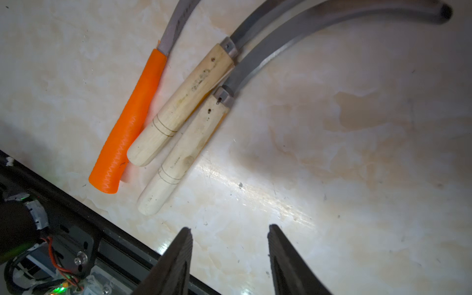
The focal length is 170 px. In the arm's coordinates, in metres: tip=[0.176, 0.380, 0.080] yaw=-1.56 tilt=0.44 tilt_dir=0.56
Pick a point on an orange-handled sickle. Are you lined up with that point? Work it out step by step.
Orange-handled sickle: pixel (130, 122)
Where the gripper would land: (248, 190)
Error right in the picture: about -0.116 m
Error up in the picture: about 0.061 m
Picture right, in the arm's axes = (cos(yaw), sin(yaw)) = (cos(-1.56), sin(-1.56)) = (0.011, -1.000)
Picture up, in the arm's axes = (-sin(yaw), cos(yaw)) = (1.000, 0.011)
Move = error right * picture right + error up * picture up = -0.116 * (0.011, -1.000) + 0.061 * (1.000, 0.011) = (0.060, 0.117) m
New position = tip + move = (0.176, 0.380) + (0.060, 0.117) = (0.236, 0.497) m
Distance to move = sqrt(0.060^2 + 0.117^2) = 0.131 m
Lined up (within 0.02 m)? 0.131 >= 0.02, so no
